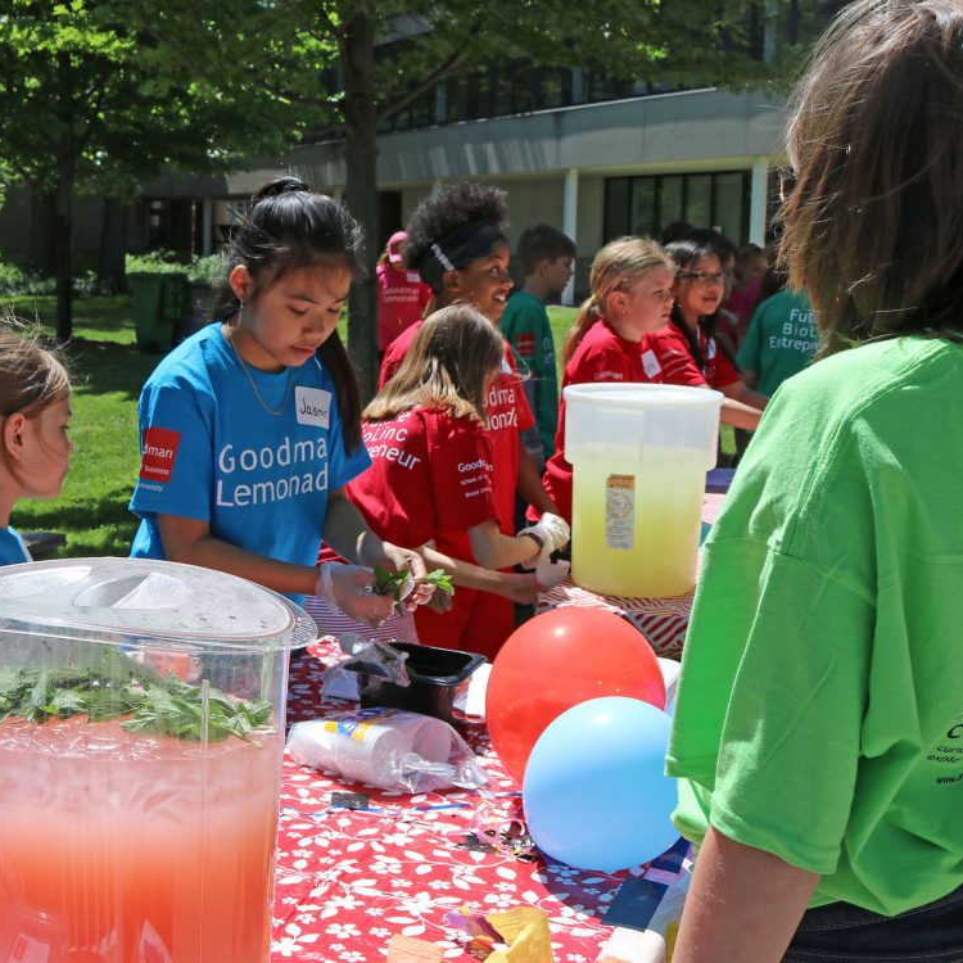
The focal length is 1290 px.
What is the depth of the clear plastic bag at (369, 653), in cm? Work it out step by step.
Edges: (322, 683), (409, 683)
Real size ≈ 17.0 cm
Size in the image = 409 − 322 = 87 px
Distance = focal length × real size ÷ size in the image = 1290 × 17.0 ÷ 87 = 252.1 cm
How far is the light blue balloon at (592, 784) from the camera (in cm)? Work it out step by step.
Edges: (605, 696), (605, 872)
Real size ≈ 25.8 cm
Size in the image = 872 − 696 = 176 px
Distance = focal length × real size ÷ size in the image = 1290 × 25.8 ÷ 176 = 189.1 cm
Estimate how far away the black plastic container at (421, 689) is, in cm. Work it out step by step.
Edges: (345, 668), (462, 687)
Real size ≈ 22.3 cm
Size in the image = √((462 − 345)² + (687 − 668)²) = 119 px
Distance = focal length × real size ÷ size in the image = 1290 × 22.3 ÷ 119 = 241.7 cm
